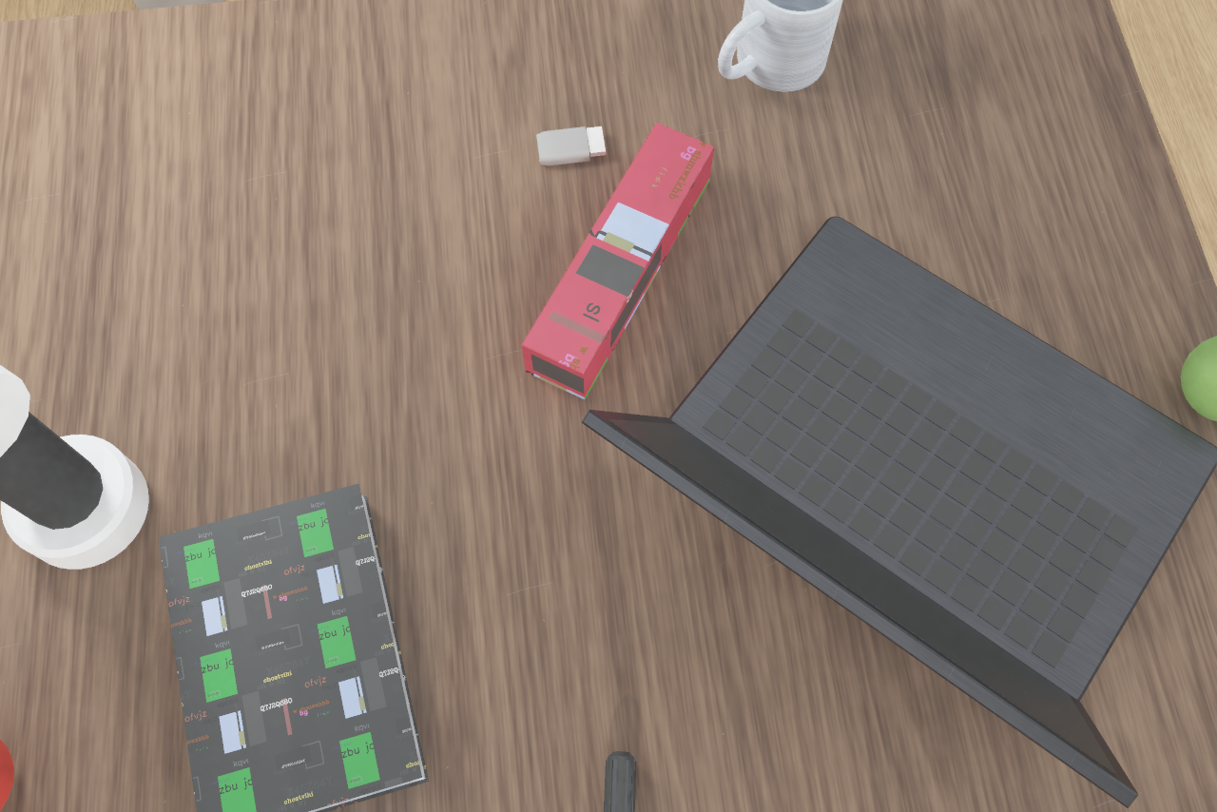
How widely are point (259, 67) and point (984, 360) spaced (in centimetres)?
59.0

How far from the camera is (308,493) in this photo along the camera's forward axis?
748 mm

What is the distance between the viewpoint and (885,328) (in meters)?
0.782

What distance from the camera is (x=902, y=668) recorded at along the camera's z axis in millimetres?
703

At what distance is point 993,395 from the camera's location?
76.2cm

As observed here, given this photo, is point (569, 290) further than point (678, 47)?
No

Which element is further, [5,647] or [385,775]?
[5,647]

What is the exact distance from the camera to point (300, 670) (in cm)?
67.6

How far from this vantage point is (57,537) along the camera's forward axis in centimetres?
70.0

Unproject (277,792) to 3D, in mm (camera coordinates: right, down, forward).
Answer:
(-190, 222, 649)

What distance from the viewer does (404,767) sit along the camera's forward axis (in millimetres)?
654

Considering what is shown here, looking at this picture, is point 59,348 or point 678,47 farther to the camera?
point 678,47

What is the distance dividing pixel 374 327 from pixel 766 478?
293 mm

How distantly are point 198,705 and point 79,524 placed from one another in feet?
0.456

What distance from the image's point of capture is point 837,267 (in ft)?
2.628

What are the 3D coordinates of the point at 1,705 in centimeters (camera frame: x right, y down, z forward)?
(-37.2, 18.3, 69.4)

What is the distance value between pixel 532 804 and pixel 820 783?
172 millimetres
